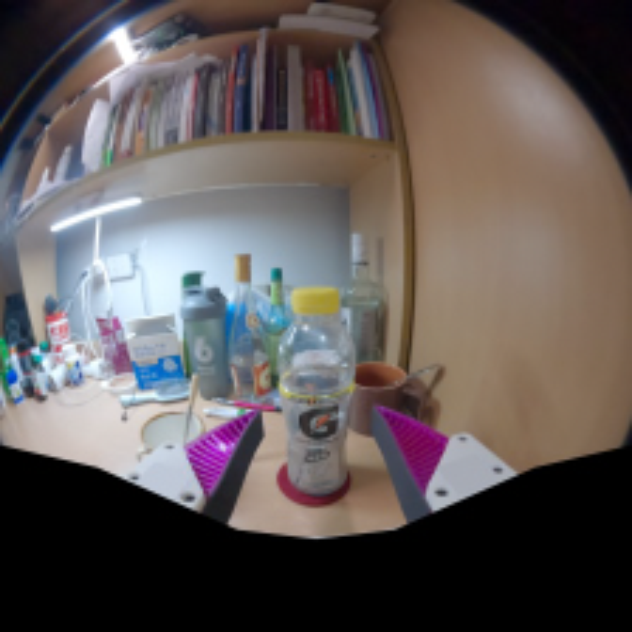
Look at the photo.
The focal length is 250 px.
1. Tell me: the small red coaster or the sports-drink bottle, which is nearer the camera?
the sports-drink bottle
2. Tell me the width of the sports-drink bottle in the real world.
0.060 m
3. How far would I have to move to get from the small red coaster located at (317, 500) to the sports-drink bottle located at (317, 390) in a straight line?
0.168 m
